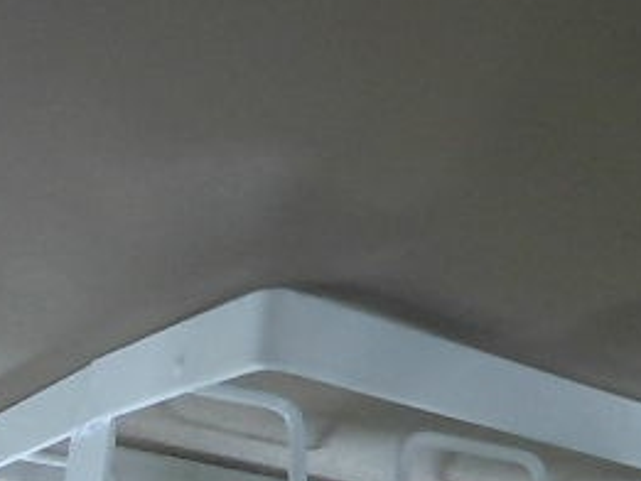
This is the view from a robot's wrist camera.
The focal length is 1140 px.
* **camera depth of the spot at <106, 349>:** 9 in
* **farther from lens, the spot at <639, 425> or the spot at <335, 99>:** The spot at <639, 425>
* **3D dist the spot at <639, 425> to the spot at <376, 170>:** 4 in
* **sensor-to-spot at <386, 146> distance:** 6 in
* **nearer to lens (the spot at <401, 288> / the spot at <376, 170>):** The spot at <376, 170>
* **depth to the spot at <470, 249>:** 7 in
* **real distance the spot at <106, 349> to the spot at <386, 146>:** 4 in
